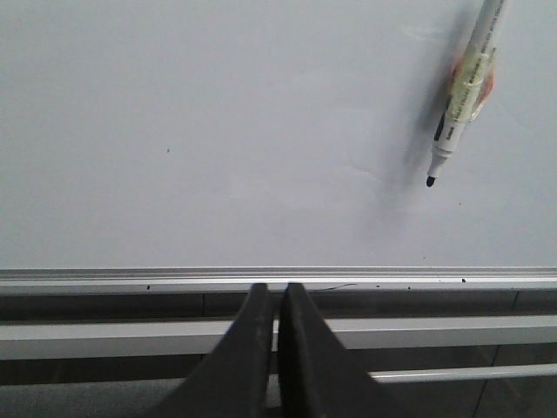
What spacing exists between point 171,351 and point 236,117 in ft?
0.614

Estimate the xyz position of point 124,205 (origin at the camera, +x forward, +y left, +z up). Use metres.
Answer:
(0.276, 0.099, -0.009)

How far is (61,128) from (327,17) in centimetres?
16.6

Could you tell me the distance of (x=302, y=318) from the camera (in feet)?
0.298

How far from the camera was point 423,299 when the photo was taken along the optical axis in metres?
0.342

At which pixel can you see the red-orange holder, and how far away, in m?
(489, 77), 0.256 m

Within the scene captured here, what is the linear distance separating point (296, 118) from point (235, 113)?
38 mm

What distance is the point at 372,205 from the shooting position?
297 mm

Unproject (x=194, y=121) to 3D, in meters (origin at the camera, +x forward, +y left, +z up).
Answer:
(0.259, 0.051, 0.042)

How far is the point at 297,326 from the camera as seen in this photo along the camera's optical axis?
0.088 metres

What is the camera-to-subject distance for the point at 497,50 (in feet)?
0.871

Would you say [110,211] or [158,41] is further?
[110,211]

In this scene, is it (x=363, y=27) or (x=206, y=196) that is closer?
(x=363, y=27)

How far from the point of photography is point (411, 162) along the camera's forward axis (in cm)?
28.8

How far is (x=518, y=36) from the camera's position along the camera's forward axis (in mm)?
264

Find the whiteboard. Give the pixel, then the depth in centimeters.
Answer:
(218,131), 26.4 centimeters

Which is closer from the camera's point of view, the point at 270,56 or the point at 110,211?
the point at 270,56

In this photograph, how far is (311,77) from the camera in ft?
0.844

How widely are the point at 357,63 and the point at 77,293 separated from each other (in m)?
0.239
